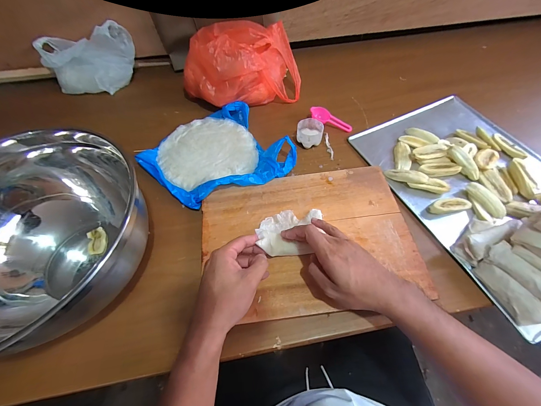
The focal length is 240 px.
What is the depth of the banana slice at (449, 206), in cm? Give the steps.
Edge pixels: (426, 210), (471, 203)
Physical size ≈ 8.4 cm
Size in the image = sqrt((471 - 426)^2 + (210 - 203)^2) = 46 px
Distance from the camera = focal length * physical size / size in the image = 240 * 8.4 / 46 = 43.8 cm
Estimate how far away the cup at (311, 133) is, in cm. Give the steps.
Edge pixels: (310, 117), (310, 148)
Physical size ≈ 6.8 cm
Size in the image = 148 - 117 = 31 px
Distance from the camera = focal length * physical size / size in the image = 240 * 6.8 / 31 = 52.6 cm
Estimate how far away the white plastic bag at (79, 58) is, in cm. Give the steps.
Edge pixels: (32, 46), (134, 46)
Physical size ≈ 27.0 cm
Size in the image = 134 - 32 = 102 px
Distance from the camera = focal length * physical size / size in the image = 240 * 27.0 / 102 = 63.5 cm
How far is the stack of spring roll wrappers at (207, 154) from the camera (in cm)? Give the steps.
Edge pixels: (158, 166), (254, 138)
Physical size ≈ 22.4 cm
Size in the image = sqrt((254 - 158)^2 + (166 - 138)^2) = 100 px
Distance from the camera = focal length * physical size / size in the image = 240 * 22.4 / 100 = 53.8 cm
